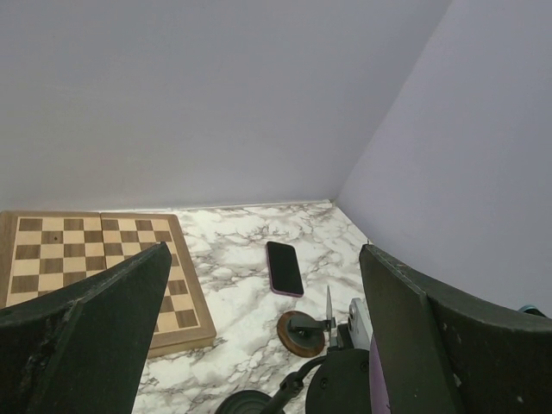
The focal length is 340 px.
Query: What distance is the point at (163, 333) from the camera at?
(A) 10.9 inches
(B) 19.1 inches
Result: B
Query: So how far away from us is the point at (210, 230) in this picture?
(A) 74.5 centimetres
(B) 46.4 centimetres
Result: A
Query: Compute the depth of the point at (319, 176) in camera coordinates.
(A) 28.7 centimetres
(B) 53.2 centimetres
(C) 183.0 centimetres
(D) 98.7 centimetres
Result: D
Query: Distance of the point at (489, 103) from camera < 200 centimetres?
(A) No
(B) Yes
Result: B
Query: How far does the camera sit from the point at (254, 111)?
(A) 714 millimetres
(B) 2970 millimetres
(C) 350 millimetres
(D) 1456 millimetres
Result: A
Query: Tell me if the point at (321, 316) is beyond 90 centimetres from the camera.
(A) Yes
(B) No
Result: B
